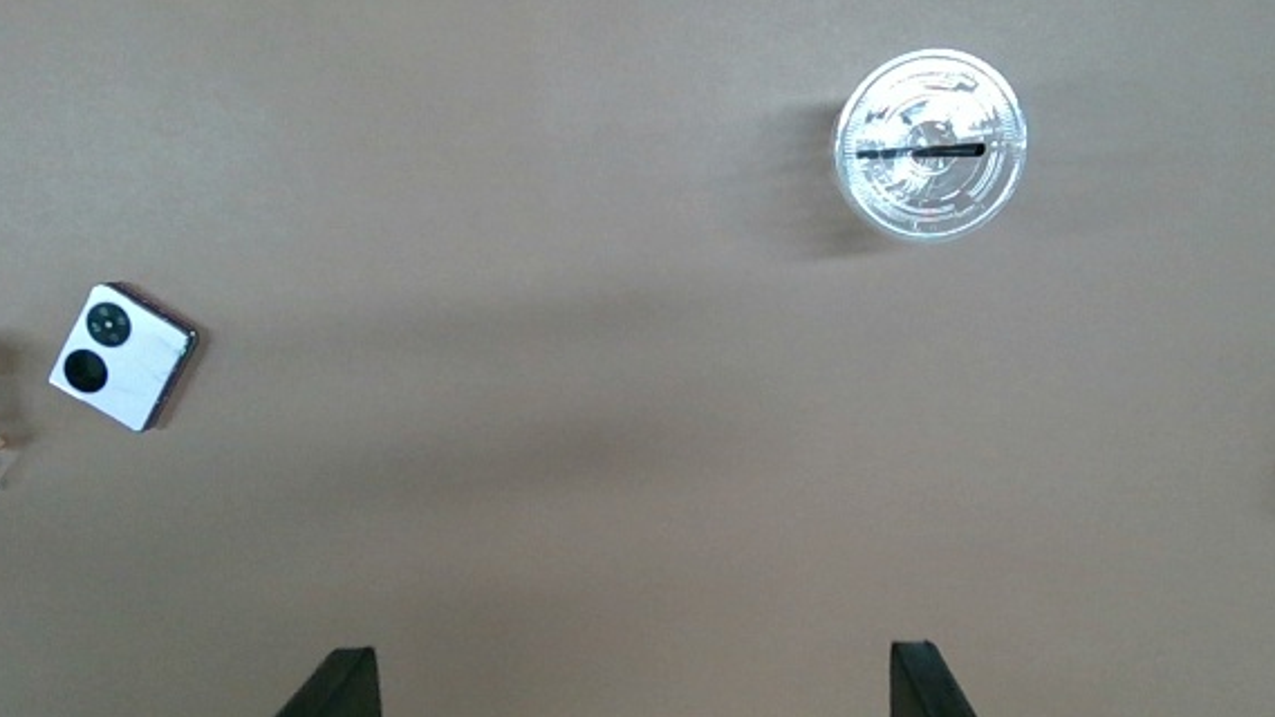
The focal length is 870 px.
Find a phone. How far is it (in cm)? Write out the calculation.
Position in the image: (124, 359)
Edge pixels: (98, 411), (153, 300)
Span in pixels = sqrt((153 - 98)^2 + (411 - 300)^2) = 124 px
Real span ≈ 9.1 cm
Depth = focal length * real span / span in pixels = 870 * 9.1 / 124 = 63.8 cm
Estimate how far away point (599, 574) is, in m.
0.645
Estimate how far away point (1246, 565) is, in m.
0.629
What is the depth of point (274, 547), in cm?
64.8
